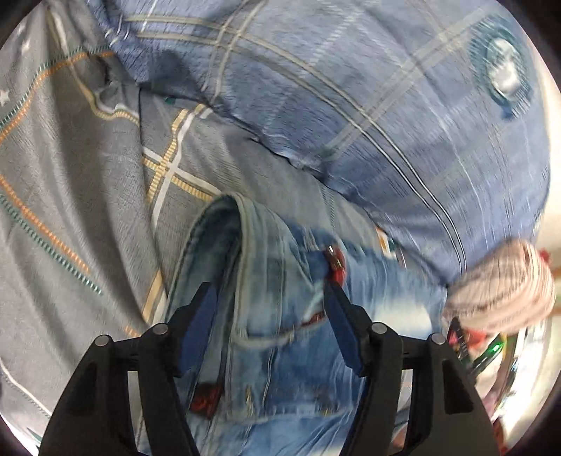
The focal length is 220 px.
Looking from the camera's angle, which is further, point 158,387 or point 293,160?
point 293,160

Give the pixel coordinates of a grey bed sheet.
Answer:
[70, 210]

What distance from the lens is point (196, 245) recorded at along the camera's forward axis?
0.146 metres

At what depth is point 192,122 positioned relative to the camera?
0.173 m

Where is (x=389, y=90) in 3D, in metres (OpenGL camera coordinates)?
(0.105, 0.126, -0.143)

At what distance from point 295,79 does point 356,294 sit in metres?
0.217

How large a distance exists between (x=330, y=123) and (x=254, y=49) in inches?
3.90

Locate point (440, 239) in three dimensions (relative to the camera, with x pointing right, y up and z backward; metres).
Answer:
(0.312, -0.017, -0.311)

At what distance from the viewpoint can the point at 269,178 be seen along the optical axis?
214 mm

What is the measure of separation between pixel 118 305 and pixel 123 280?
19mm

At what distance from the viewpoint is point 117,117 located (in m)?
0.135

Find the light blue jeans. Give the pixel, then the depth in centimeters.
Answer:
(280, 315), 15.5 centimeters

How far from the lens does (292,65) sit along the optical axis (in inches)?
5.55

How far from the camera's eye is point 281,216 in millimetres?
211

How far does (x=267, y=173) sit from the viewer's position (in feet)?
0.700

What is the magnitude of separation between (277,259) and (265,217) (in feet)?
0.106

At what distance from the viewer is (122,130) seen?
0.136 metres

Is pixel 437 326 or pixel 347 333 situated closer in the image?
pixel 347 333

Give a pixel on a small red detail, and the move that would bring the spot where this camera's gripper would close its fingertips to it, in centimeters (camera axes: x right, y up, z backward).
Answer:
[336, 264], offset (5.9, 0.3, -6.0)

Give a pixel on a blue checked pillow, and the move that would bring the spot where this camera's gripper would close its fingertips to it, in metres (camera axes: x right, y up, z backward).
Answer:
(350,105), offset (0.071, 0.149, -0.033)

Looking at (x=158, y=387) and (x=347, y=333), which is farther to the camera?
(x=347, y=333)
